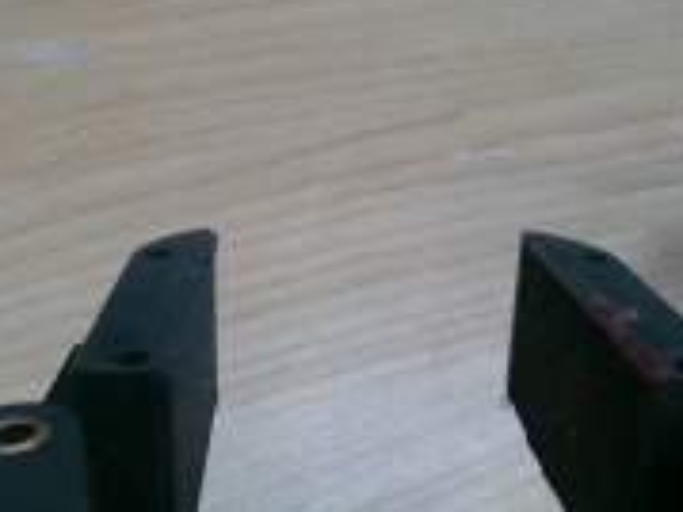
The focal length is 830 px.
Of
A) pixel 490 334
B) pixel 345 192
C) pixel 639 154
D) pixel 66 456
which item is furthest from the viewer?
pixel 639 154

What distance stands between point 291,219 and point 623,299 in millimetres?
126

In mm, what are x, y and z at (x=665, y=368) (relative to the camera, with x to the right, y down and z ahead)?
(28, 10, 75)

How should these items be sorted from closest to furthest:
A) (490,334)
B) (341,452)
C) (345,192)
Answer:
1. (341,452)
2. (490,334)
3. (345,192)

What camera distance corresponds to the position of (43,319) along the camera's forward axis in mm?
166

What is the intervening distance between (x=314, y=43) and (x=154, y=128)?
0.240 ft

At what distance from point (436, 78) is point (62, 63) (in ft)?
0.382

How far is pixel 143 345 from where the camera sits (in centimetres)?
7.6

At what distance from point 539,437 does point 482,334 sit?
0.094 m

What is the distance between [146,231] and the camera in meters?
0.191

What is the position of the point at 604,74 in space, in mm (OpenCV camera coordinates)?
(91, -63, 295)

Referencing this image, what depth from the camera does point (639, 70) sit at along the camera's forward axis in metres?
0.303

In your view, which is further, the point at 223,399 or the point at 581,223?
the point at 581,223

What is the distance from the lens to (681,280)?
22.1cm

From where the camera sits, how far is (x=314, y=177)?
0.719 ft

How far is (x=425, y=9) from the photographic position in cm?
30.2

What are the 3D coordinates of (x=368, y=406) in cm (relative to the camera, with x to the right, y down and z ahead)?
(0.5, 3.1, 16.9)

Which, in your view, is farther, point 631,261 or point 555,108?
point 555,108

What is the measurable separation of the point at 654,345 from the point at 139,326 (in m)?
0.048

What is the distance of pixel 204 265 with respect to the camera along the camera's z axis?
3.69 inches

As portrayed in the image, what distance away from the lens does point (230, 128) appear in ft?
0.745

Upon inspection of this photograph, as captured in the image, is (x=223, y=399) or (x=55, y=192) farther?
(x=55, y=192)

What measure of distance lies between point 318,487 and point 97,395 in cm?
8.9
